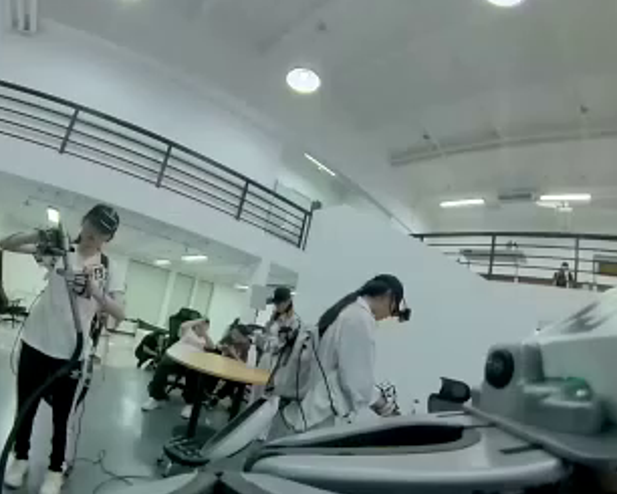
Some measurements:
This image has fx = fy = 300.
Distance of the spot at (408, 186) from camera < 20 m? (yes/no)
yes

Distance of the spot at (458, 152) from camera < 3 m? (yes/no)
no

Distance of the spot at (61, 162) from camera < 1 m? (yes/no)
no

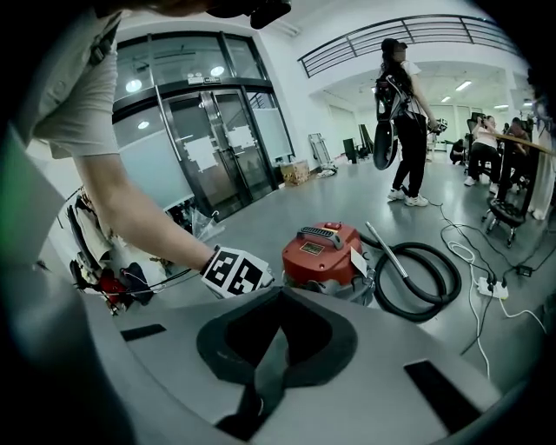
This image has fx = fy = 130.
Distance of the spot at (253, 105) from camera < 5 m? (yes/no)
yes

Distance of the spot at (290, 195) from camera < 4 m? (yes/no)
yes

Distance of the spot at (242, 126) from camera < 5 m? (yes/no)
yes

